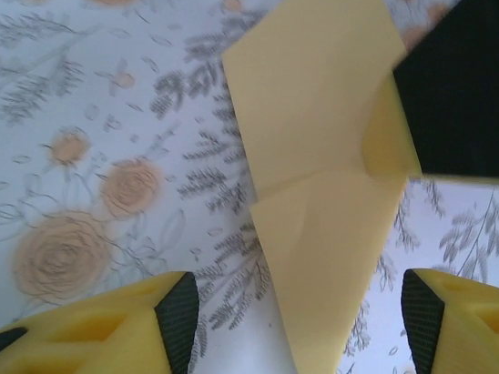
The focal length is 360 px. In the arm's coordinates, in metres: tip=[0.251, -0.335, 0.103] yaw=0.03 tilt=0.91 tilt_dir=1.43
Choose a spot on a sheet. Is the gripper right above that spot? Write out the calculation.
Sheet: at (120, 148)
Spot straight below the gripper: (259, 302)
Gap right in the picture: about -0.077 m
Gap up in the picture: about 0.074 m
Picture right, in the arm's axes = (cos(yaw), sin(yaw)) = (cos(0.03), sin(0.03)) = (1.000, 0.030)
Picture up, in the arm's axes = (-sin(yaw), cos(yaw)) = (-0.030, 1.000)
Move = gap right * picture right + gap up * picture up = -0.077 * (1.000, 0.030) + 0.074 * (-0.030, 1.000) = (-0.079, 0.072) m
Goal = tip + move = (0.251, -0.335) + (-0.079, 0.072) = (0.172, -0.263) m
Distance to move = sqrt((-0.079)^2 + 0.072^2) = 0.107 m
Lined up (within 0.02 m)? 0.107 >= 0.02, so no
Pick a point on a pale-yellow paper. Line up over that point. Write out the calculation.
Pale-yellow paper: at (302, 144)
Spot straight below the gripper: (259, 302)
Gap right in the picture: about 0.016 m
Gap up in the picture: about 0.074 m
Picture right, in the arm's axes = (cos(yaw), sin(yaw)) = (cos(0.03), sin(0.03)) = (1.000, 0.030)
Picture up, in the arm's axes = (-sin(yaw), cos(yaw)) = (-0.030, 1.000)
Move = gap right * picture right + gap up * picture up = 0.016 * (1.000, 0.030) + 0.074 * (-0.030, 1.000) = (0.014, 0.074) m
Goal = tip + move = (0.251, -0.335) + (0.014, 0.074) = (0.265, -0.261) m
Distance to move = sqrt(0.014^2 + 0.074^2) = 0.075 m
Lined up before moving (within 0.02 m)? 0.075 >= 0.02, so no
